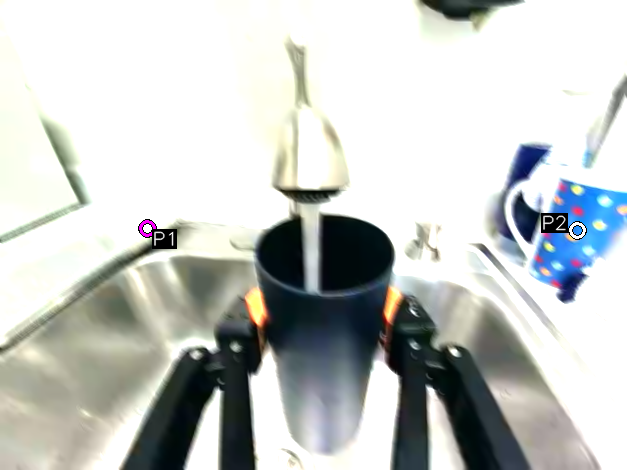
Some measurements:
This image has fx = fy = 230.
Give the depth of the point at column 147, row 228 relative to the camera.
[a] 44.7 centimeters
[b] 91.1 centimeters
a

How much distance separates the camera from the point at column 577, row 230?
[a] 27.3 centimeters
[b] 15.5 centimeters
a

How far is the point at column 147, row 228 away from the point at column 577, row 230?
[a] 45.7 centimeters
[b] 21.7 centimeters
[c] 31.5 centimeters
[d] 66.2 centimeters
d

